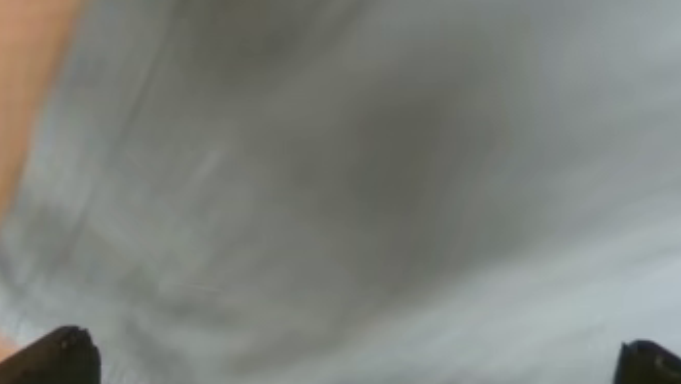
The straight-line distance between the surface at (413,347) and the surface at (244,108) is 4.4 inches.
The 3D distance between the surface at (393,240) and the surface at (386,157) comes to 1.3 inches.
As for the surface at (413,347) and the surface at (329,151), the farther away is the surface at (413,347).
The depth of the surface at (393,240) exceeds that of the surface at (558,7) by 2.0 inches.
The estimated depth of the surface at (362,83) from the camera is 8.1 inches.
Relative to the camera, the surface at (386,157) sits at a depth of 8.6 inches.
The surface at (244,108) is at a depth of 8.6 inches.
